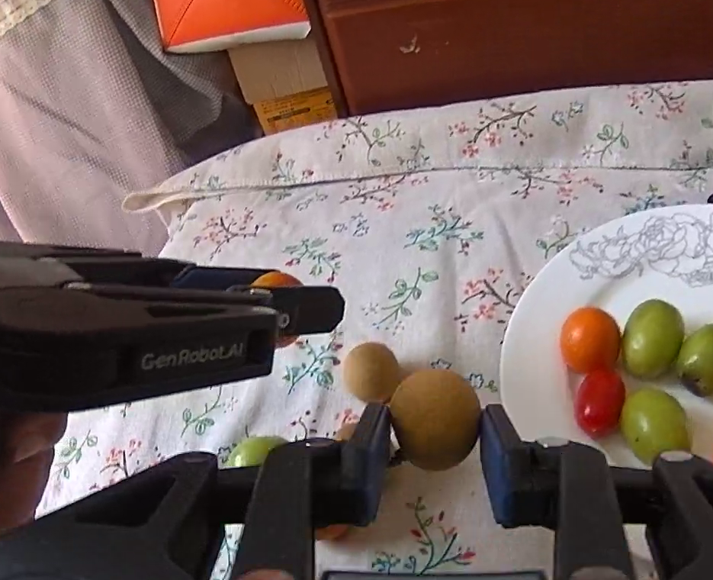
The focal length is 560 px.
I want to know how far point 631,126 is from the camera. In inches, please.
13.4 inches
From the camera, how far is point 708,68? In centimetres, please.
33.0 centimetres
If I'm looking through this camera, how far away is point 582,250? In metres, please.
0.279 metres
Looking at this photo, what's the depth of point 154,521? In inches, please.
2.7 inches
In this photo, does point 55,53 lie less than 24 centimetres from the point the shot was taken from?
No
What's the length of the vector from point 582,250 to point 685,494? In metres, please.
0.228 metres
